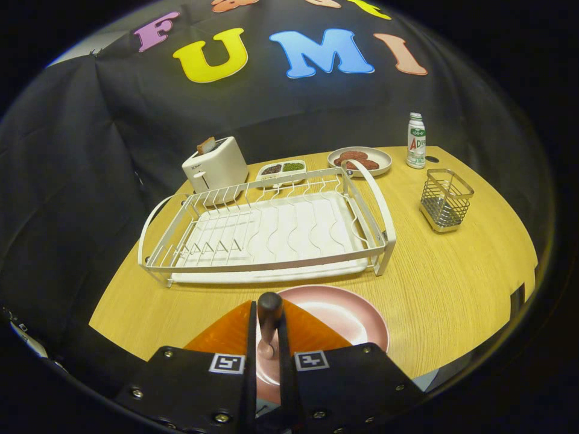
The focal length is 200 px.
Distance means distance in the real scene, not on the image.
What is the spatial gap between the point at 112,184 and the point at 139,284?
664 millimetres

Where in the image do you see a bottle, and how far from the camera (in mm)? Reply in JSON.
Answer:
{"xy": [416, 141], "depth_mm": 435}

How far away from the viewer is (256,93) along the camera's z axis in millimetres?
581

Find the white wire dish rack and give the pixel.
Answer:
(265, 232)

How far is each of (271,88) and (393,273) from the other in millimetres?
734

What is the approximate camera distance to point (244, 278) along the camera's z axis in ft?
0.948

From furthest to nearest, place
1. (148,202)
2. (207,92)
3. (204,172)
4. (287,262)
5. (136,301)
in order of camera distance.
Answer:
(148,202)
(207,92)
(204,172)
(136,301)
(287,262)

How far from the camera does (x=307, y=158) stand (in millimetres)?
695

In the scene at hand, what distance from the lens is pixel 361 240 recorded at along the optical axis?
0.328 m

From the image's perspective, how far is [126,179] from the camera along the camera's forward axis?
68.8 centimetres

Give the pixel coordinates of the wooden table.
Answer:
[446, 283]

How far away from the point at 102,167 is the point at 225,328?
976 mm

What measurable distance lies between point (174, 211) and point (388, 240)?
599mm

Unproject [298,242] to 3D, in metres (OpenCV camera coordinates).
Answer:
(0.017, 0.051, 0.350)

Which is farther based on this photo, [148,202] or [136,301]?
[148,202]

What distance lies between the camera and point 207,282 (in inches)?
11.64

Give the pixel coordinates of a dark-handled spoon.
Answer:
(269, 316)

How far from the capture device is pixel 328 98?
1.959ft

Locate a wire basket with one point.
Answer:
(445,201)

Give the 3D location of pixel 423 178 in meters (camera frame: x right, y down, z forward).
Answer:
(0.373, -0.123, 0.443)

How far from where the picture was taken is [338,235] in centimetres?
34.9

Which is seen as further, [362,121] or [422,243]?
[362,121]

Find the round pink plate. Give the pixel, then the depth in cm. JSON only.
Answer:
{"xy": [350, 313], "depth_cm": 22.1}
